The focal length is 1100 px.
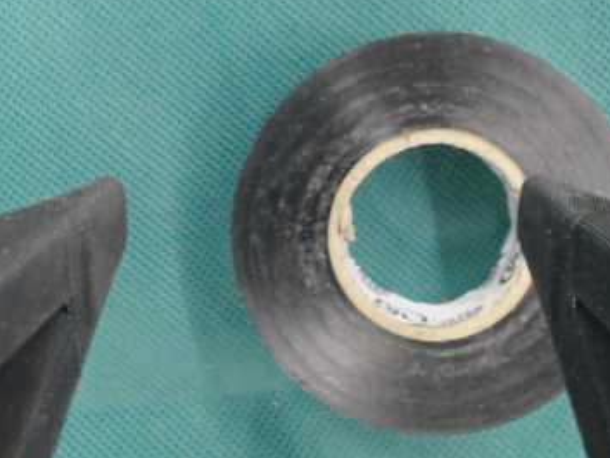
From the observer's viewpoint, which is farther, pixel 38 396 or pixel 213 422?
pixel 213 422

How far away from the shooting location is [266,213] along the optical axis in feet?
0.620

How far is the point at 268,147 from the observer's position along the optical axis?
0.619 ft

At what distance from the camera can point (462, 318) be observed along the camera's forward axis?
191 mm

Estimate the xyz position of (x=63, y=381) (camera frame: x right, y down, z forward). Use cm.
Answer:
(-3.2, 2.0, 14.5)

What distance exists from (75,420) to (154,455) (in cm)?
1.7

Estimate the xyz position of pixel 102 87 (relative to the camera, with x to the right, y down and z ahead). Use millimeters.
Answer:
(-38, -26, 203)

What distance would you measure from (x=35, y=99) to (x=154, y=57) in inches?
0.93

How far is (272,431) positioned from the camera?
0.699 ft

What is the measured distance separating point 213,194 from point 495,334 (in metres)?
0.058

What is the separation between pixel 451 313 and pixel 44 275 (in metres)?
0.086

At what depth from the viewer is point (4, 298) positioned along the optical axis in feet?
0.400

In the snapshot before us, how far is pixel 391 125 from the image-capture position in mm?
186

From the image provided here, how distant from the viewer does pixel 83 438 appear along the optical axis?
213mm

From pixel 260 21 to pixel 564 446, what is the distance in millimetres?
99

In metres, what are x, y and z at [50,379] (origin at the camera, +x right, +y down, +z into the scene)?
(-0.032, 0.019, 0.140)

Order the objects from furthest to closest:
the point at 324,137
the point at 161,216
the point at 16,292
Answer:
the point at 161,216 > the point at 324,137 > the point at 16,292

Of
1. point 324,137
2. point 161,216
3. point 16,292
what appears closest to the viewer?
point 16,292

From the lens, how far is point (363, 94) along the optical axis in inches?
7.30

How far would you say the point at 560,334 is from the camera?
0.148 meters

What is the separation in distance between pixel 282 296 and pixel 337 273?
1.0 centimetres

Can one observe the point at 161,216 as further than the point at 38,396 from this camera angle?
Yes

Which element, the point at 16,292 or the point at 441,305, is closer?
the point at 16,292
